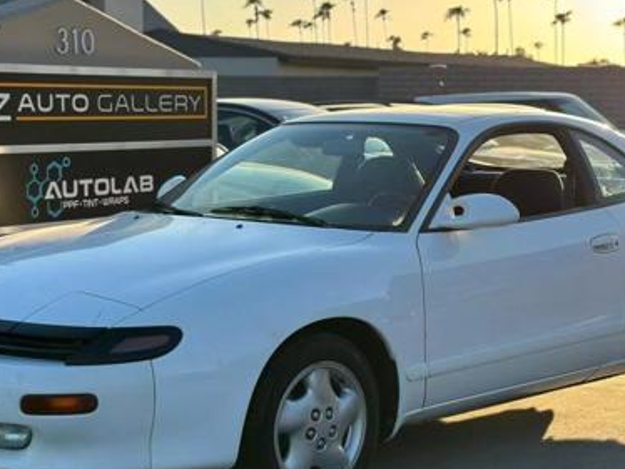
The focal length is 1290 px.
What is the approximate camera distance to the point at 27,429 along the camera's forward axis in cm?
435

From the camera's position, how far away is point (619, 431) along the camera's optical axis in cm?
622

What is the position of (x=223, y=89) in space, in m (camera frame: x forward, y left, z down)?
(39.78, 2.75, -4.47)

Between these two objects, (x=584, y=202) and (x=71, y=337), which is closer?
(x=71, y=337)

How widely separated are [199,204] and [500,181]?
4.55 feet

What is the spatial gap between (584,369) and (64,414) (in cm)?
263

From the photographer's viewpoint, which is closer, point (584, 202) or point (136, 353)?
point (136, 353)

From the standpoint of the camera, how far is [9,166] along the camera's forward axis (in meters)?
7.82

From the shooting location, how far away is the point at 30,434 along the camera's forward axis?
436 centimetres

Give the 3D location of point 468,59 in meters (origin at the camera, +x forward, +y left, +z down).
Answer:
(70.26, -8.48, -9.53)

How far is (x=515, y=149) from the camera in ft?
21.3

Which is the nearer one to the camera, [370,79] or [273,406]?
[273,406]

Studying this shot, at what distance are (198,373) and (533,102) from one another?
954cm

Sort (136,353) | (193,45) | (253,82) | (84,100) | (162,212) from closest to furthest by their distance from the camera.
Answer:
(136,353), (162,212), (84,100), (253,82), (193,45)

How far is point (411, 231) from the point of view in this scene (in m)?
5.25

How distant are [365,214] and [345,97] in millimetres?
31510

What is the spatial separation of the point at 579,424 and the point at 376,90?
97.3 ft

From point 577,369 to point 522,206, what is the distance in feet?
2.57

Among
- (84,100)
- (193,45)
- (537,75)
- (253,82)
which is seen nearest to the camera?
(84,100)

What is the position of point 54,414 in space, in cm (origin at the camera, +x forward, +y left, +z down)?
(428, 85, 60)

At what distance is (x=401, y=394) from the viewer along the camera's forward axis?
16.7ft

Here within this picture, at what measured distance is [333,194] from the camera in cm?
563

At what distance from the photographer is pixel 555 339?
18.7 feet
